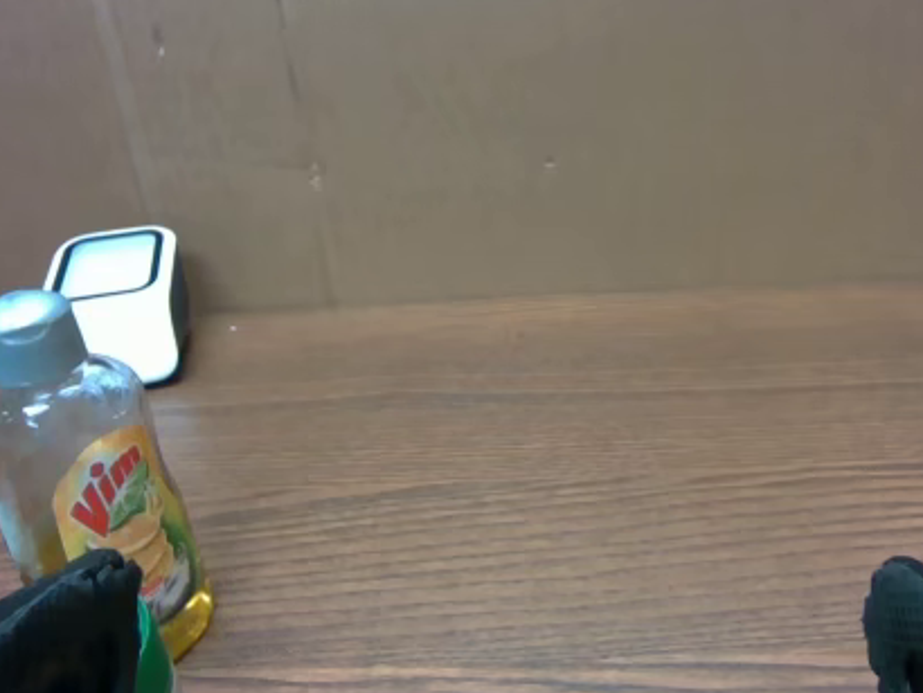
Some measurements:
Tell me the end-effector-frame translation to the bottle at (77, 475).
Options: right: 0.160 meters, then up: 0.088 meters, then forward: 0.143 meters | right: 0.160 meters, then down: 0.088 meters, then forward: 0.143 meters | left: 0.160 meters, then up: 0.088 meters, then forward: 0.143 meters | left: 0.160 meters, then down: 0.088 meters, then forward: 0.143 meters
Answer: left: 0.160 meters, then down: 0.088 meters, then forward: 0.143 meters
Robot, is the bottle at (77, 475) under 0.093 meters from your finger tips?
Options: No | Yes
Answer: No
